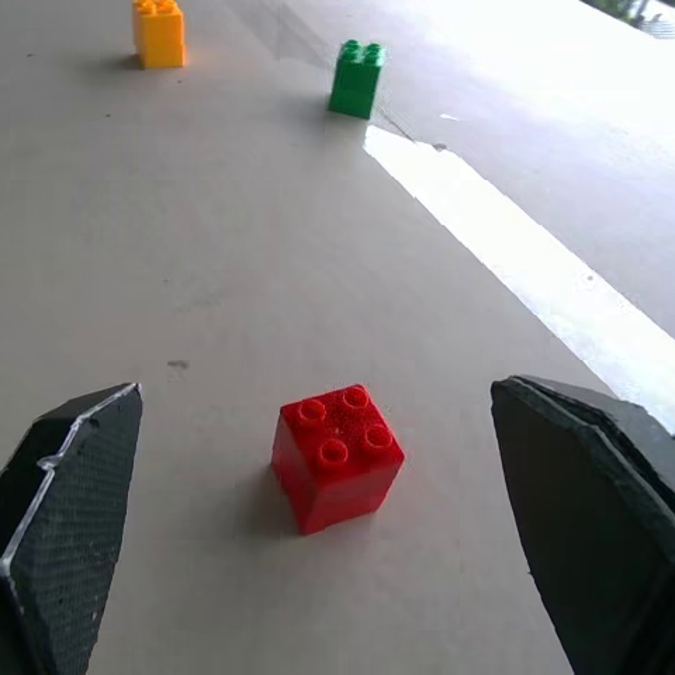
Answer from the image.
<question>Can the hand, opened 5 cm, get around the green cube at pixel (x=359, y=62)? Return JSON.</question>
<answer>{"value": true}</answer>
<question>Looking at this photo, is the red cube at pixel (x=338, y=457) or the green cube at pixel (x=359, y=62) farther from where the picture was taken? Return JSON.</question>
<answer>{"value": "green cube"}</answer>
